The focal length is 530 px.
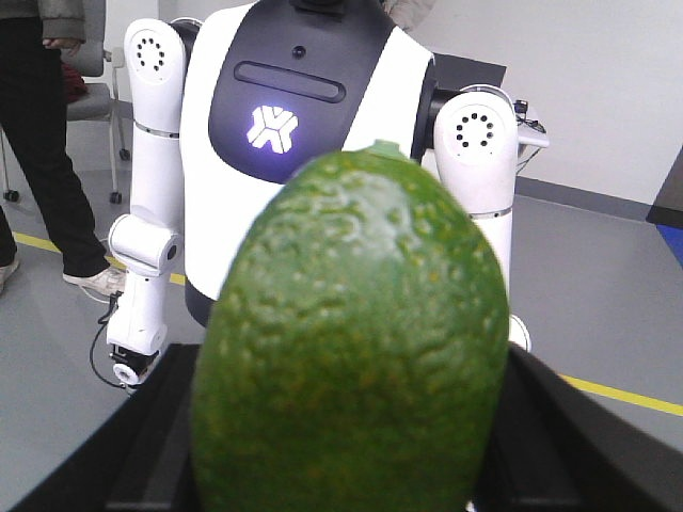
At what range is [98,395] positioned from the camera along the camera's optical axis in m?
1.637

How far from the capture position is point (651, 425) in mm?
1867

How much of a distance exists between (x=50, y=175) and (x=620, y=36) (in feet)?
9.620

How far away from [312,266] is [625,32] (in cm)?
345.9

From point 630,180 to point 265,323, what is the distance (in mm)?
3715

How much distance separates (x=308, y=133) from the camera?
0.589 meters

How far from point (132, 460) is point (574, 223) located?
3.490 m

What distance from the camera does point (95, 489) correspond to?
77 mm

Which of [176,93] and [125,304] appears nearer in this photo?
[176,93]

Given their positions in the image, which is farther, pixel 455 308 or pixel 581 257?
pixel 581 257

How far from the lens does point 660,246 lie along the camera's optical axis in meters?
3.104

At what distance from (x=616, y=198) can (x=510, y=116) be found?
318.8cm

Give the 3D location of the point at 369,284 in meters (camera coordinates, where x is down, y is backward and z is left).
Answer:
(0.007, -0.082, -0.005)

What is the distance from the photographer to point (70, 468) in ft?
0.260

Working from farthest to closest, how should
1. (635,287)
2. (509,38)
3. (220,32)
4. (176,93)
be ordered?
(509,38) → (635,287) → (176,93) → (220,32)

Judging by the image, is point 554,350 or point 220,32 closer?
point 220,32

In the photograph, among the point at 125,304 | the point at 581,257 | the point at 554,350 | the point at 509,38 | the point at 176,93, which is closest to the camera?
the point at 176,93

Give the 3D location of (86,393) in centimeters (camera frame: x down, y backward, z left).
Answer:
(47.6, -163.5, 77.5)

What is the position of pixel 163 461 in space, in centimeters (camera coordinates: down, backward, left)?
(3.5, -8.4, 2.8)

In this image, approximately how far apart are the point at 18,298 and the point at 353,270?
7.321 ft

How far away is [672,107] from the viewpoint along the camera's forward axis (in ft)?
9.985

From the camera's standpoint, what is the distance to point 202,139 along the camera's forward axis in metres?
0.629

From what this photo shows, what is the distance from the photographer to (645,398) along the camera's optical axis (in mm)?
1983
